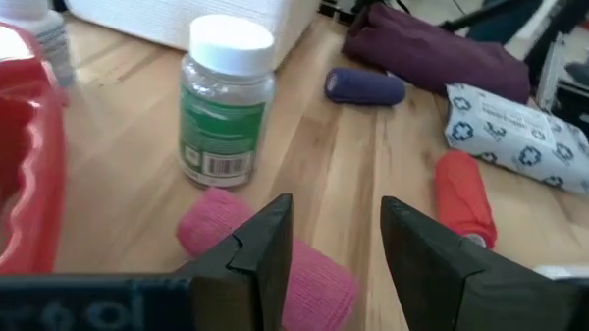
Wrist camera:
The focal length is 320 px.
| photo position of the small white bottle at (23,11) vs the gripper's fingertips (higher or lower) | higher |
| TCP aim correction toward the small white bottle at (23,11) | left by 22.7 centimetres, then up by 7.7 centimetres |
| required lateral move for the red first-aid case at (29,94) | left |
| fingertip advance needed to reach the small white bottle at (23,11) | 16.1 centimetres |
